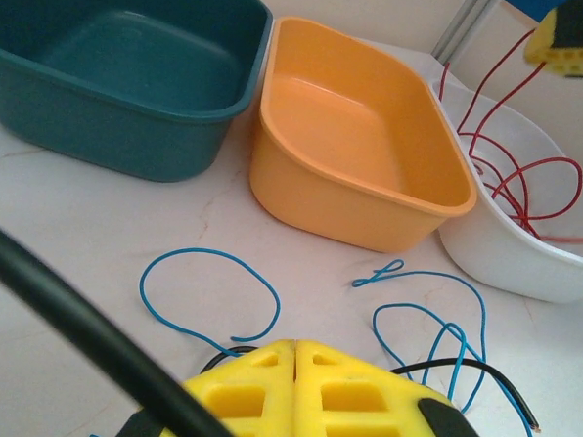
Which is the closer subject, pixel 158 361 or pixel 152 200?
pixel 158 361

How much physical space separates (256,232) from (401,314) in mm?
111

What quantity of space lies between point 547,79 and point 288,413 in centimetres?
73.7

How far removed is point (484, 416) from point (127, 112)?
266mm

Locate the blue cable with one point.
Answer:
[202, 250]

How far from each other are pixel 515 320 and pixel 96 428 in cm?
29.1

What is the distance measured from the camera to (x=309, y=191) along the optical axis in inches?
9.23

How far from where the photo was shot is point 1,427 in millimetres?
142

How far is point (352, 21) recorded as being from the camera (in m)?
0.610

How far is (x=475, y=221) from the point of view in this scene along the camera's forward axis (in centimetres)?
28.0

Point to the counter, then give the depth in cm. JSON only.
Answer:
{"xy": [64, 208], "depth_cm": 21.3}

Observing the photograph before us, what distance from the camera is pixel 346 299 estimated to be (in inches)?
9.71

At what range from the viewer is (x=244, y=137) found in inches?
12.60

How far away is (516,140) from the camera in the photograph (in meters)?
0.448

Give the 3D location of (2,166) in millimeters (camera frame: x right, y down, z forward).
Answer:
(-164, -29, 215)

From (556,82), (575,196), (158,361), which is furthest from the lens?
(556,82)

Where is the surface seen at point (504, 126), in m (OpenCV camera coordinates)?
(0.250, -0.108, 0.450)

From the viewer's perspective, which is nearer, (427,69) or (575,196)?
(575,196)

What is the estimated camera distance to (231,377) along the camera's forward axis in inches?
2.86
